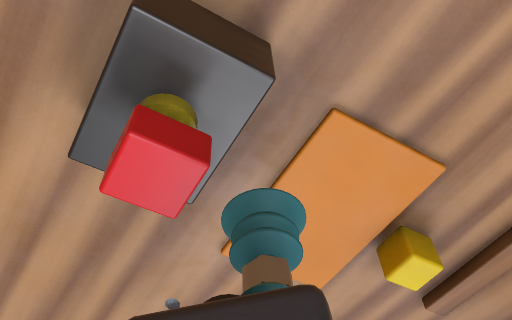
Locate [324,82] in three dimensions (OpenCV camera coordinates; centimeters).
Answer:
(3.8, -4.3, 25.5)

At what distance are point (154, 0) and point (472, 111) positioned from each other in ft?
0.62

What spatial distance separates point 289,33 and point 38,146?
0.533 ft

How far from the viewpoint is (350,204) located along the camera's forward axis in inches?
12.04

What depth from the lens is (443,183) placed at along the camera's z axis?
30.4 cm

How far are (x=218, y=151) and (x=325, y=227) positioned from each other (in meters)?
0.12

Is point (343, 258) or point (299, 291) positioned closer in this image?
point (299, 291)

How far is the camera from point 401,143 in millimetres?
278

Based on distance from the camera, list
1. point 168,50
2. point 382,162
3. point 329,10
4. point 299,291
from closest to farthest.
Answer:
point 299,291
point 168,50
point 329,10
point 382,162

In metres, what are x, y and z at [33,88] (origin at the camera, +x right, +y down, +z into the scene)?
(-0.122, -0.039, 0.251)

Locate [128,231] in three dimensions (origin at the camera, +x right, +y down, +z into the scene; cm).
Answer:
(-8.9, 5.0, 32.1)

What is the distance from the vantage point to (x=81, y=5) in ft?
0.74

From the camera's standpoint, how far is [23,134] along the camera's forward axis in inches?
10.57

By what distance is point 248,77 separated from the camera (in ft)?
0.68

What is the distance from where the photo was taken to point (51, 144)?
10.77 inches

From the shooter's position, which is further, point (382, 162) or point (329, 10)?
point (382, 162)

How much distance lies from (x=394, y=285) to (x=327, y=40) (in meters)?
0.22

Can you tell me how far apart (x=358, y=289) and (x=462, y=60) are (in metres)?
0.20

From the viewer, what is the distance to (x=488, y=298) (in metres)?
0.39

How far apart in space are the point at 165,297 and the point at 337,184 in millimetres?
173

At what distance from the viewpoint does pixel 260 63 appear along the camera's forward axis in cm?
21.1

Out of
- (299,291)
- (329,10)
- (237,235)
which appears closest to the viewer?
(299,291)

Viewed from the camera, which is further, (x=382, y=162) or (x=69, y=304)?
(x=69, y=304)
